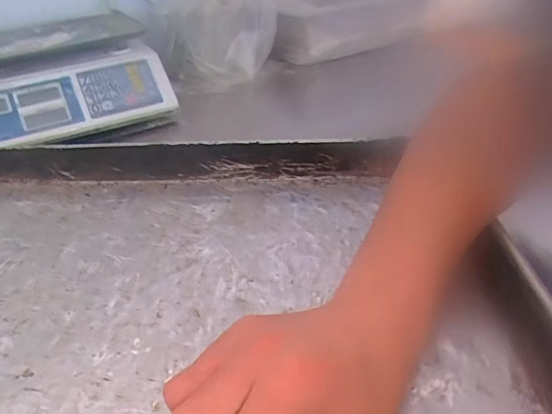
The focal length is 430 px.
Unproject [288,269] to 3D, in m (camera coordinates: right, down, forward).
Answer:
(0.010, 0.054, 0.373)

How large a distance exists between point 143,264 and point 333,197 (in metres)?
0.21

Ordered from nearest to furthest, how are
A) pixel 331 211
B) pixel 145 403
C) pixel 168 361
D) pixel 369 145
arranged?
1. pixel 145 403
2. pixel 168 361
3. pixel 331 211
4. pixel 369 145

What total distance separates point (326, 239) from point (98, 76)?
1.407ft

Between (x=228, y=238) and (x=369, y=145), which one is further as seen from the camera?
(x=369, y=145)

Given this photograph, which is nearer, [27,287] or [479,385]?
[479,385]

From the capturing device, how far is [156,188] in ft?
1.59

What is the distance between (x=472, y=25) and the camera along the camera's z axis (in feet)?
2.95

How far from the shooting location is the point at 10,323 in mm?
322

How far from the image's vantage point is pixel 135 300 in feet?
1.12

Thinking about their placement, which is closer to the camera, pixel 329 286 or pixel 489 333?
pixel 489 333

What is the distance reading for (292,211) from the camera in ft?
1.47

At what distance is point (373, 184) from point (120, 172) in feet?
0.96

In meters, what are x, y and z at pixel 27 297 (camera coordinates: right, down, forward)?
(-0.212, 0.078, 0.344)

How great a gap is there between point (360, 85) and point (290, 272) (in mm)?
741

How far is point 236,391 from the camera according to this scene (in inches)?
8.05

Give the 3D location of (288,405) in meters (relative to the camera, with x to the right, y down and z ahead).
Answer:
(0.005, 0.091, 0.198)

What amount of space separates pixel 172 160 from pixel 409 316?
31.6 cm

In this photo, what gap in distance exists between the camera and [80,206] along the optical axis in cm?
45.9

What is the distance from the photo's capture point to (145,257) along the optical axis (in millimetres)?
385

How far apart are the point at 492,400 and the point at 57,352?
0.953 feet

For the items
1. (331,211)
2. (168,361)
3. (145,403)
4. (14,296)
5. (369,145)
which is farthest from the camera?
(369,145)

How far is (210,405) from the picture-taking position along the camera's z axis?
0.655 feet
